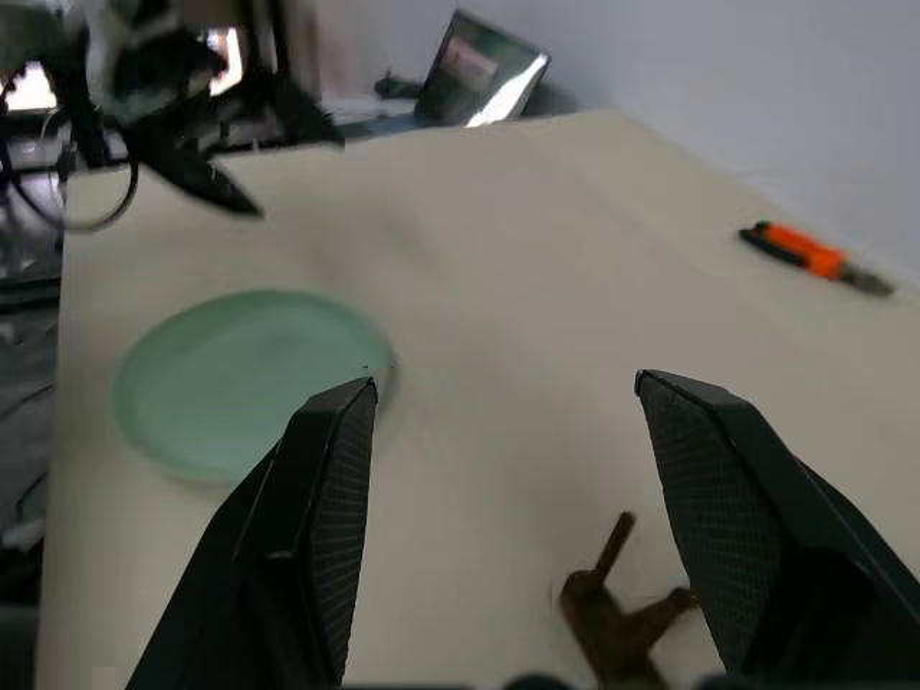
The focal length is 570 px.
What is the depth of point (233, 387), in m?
0.404
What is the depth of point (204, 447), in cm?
36.4
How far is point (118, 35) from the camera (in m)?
0.295
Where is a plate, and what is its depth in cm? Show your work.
Position in the image: (209, 388)
Endpoints: (135, 446), (344, 306)
Apparent size = sqrt((344 - 135)^2 + (446 - 306)^2) = 252 px
Real size ≈ 17.6 cm
Depth = focal length * real size / apparent size = 570 * 17.6 / 252 = 39.8 cm
